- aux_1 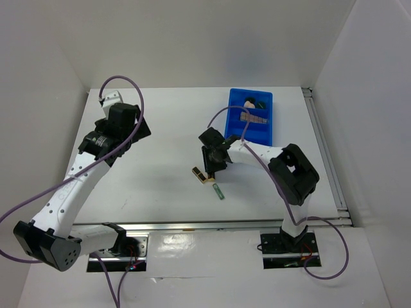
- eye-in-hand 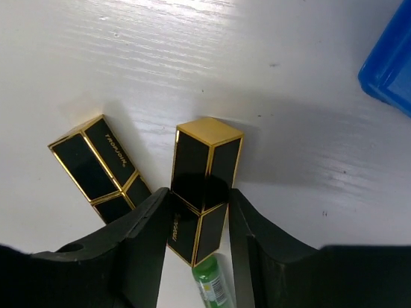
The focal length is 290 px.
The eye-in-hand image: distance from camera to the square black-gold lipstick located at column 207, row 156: 123mm
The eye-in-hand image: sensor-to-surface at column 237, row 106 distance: 141mm
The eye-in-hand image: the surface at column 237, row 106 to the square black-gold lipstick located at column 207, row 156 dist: 33mm
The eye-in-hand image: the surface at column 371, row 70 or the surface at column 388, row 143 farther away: the surface at column 388, row 143
